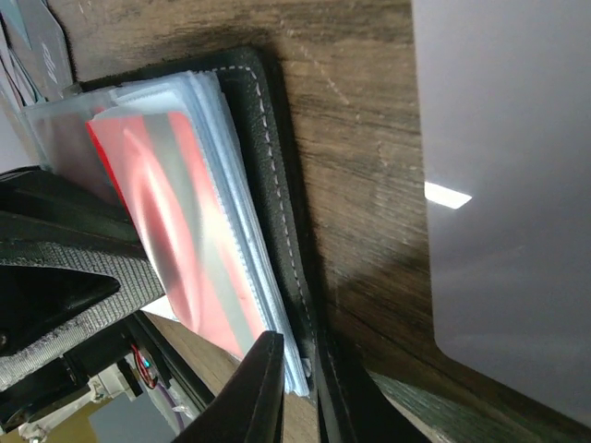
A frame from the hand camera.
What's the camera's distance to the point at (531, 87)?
about 38 mm

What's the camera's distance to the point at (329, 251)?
about 79 mm

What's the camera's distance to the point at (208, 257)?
about 100 mm

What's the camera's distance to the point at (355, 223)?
about 69 mm

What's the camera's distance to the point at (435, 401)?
about 74 mm

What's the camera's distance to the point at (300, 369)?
about 98 mm

